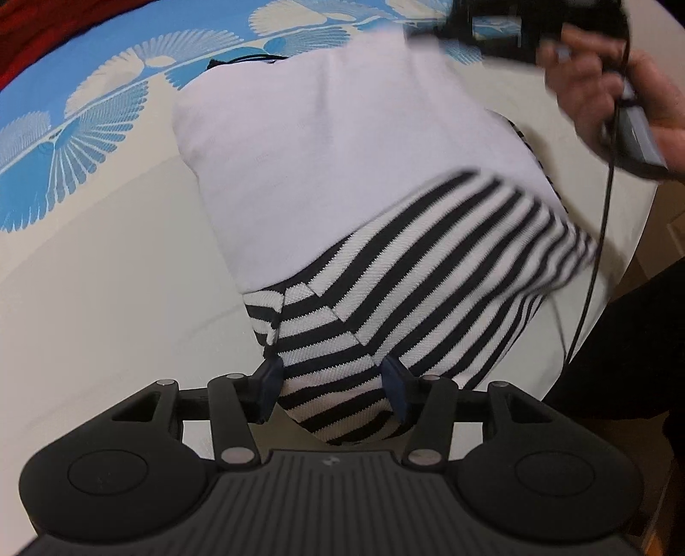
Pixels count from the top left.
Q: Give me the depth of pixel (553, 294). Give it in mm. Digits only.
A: 235
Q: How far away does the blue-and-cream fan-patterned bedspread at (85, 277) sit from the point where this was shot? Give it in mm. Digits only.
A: 199
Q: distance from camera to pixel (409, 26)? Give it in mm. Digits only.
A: 398
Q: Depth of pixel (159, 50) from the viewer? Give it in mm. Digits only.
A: 318
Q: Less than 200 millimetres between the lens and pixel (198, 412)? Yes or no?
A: Yes
